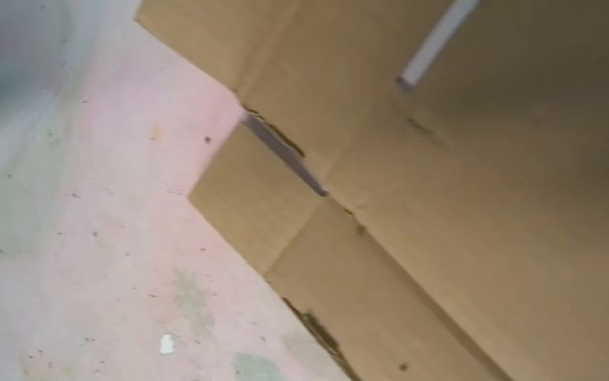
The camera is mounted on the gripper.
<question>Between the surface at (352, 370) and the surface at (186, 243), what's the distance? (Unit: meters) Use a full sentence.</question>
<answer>A string stretched from the surface at (352, 370) to the surface at (186, 243) would measure 0.105 m.</answer>
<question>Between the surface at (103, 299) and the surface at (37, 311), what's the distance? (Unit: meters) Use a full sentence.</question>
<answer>A string stretched from the surface at (103, 299) to the surface at (37, 311) would measure 0.064 m.</answer>
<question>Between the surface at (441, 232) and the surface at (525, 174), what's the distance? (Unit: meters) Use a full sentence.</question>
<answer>A string stretched from the surface at (441, 232) to the surface at (525, 174) would measure 0.037 m.</answer>
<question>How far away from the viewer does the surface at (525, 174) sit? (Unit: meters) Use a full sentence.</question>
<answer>The surface at (525, 174) is at a depth of 0.154 m.</answer>
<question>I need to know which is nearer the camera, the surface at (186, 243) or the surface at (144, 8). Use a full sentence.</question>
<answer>Between the surface at (186, 243) and the surface at (144, 8), the one that comes first in depth is the surface at (144, 8).</answer>
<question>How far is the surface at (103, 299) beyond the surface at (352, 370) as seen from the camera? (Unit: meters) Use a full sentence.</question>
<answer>With the surface at (352, 370) set to zero depth, the surface at (103, 299) sits at 0.080 m.</answer>
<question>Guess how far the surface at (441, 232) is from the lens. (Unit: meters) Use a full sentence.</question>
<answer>The z-distance from the camera to the surface at (441, 232) is 0.169 m.</answer>
